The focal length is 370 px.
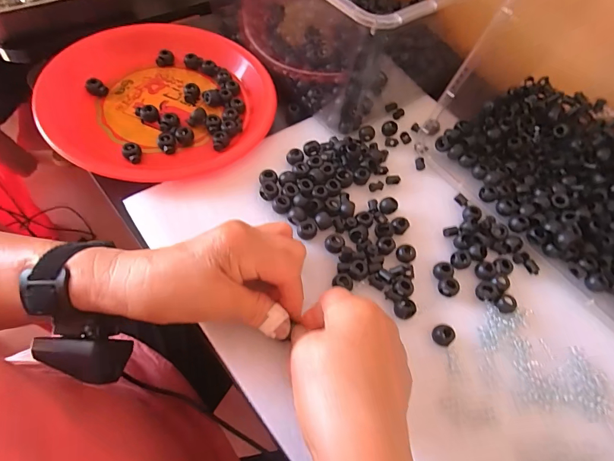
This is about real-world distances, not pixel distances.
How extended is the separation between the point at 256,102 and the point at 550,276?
34.6 centimetres

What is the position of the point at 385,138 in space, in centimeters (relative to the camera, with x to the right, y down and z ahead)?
(8.7, -10.3, 41.6)

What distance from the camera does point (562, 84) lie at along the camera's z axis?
446 millimetres

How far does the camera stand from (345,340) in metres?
0.20

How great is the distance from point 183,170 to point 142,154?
6.2 centimetres

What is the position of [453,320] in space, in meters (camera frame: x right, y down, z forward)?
(0.123, 0.076, 0.313)

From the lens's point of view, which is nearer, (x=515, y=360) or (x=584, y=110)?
(x=515, y=360)

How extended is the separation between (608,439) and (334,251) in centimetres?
24.9

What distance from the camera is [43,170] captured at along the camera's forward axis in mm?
1170

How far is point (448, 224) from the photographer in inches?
14.31

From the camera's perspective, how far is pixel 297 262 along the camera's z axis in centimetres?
27.8

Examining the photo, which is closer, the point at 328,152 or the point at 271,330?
the point at 271,330

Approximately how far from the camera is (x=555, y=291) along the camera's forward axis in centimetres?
33.9

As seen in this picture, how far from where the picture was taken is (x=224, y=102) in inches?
16.03

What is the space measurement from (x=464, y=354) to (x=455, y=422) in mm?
52

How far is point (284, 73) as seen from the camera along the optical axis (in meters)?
0.42

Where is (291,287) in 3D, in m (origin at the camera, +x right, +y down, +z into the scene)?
(-0.011, 0.041, 0.271)

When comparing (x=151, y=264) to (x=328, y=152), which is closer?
(x=151, y=264)

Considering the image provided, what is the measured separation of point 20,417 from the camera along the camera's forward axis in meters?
0.21

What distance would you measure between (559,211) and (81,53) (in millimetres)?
518

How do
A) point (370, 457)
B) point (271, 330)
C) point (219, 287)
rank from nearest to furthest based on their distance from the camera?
point (370, 457), point (219, 287), point (271, 330)

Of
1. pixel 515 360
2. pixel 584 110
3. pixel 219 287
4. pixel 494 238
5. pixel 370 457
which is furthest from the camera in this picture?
pixel 584 110

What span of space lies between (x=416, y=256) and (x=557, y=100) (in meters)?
0.25
